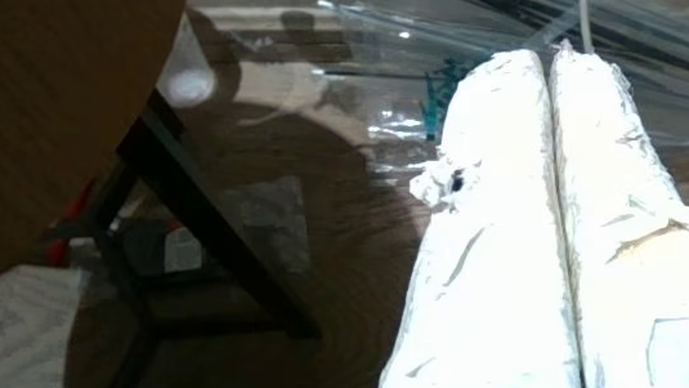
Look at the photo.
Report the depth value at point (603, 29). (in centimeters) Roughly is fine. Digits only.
69
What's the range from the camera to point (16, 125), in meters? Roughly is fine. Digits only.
0.34
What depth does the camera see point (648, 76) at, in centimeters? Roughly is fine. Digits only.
72
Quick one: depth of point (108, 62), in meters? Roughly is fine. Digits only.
0.36
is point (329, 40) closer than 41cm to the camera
Nope.
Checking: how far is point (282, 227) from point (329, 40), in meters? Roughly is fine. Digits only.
0.21
